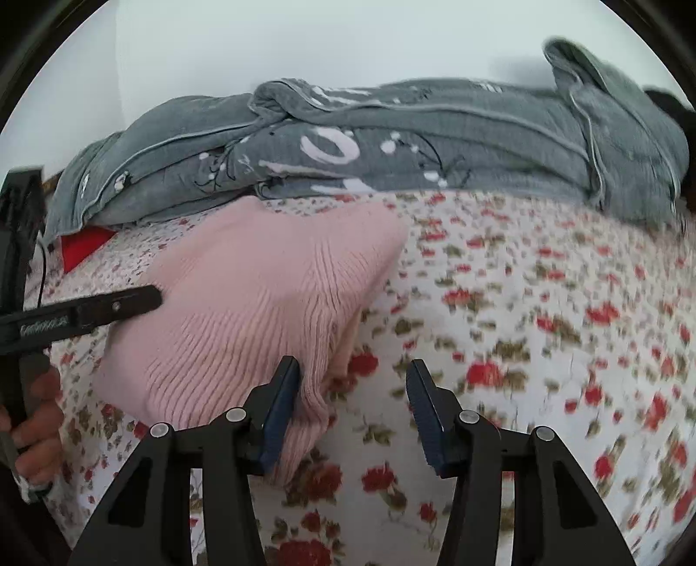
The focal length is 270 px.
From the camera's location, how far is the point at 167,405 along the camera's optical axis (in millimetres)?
94

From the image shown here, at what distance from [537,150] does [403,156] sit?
0.716 ft

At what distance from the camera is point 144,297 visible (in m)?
0.14

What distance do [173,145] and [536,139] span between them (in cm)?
65.8

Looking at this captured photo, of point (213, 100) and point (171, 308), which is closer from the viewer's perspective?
point (171, 308)

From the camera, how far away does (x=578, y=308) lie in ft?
0.50

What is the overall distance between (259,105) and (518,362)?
0.58 m

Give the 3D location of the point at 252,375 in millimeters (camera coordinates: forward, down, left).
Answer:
(116, 37, 47)

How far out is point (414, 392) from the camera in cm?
9.8

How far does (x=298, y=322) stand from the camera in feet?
0.43

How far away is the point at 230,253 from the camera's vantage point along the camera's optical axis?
0.663 feet

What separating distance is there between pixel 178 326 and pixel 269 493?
0.341ft

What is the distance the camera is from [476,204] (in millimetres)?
328

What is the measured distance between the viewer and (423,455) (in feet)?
0.33

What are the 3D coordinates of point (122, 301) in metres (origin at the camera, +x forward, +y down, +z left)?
(0.123, 0.003, 0.146)

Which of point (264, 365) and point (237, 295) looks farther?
point (237, 295)

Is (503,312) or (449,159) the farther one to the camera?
(449,159)
